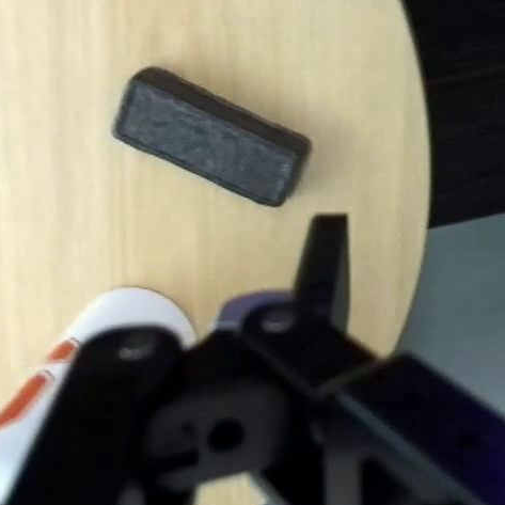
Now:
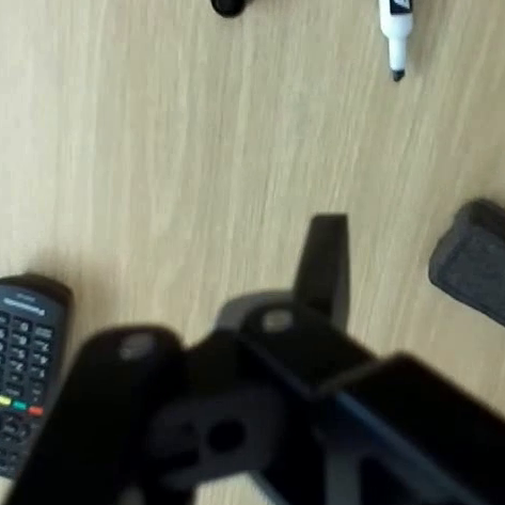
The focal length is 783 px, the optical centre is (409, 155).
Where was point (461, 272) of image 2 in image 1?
[136, 124]
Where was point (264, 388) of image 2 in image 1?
on the gripper
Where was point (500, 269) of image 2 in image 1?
[165, 116]
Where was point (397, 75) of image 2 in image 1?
out of view
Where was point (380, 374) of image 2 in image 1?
on the gripper
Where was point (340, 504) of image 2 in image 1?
on the gripper
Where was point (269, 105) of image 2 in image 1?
out of view
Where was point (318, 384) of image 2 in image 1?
on the gripper
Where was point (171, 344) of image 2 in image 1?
on the gripper
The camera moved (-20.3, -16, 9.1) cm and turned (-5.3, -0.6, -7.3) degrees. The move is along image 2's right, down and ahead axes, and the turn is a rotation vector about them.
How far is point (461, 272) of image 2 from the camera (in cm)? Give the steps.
Match in image 1: (136, 124)
Lens distortion: small
With the camera's turn undone = (136, 124) rotated by (5.3, 0.6, 7.3) degrees = (153, 17)
Shift in x = 153 - 461 = -308 px
Pixels from centre = 153 - 409 = -256 px
Depth = (focal length * move right - pixels from centre * move ahead) / shift = (783 * (-20.3) - (-256) * 9.1) / (-308) = (-15894.9 - (-2329.6)) / (-308) = -13565.3 / (-308) = 44.0 cm
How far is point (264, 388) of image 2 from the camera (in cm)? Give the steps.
Match in image 1: it moves with the camera, so can't triangulate
Depth by eye ≈ 11.0 cm
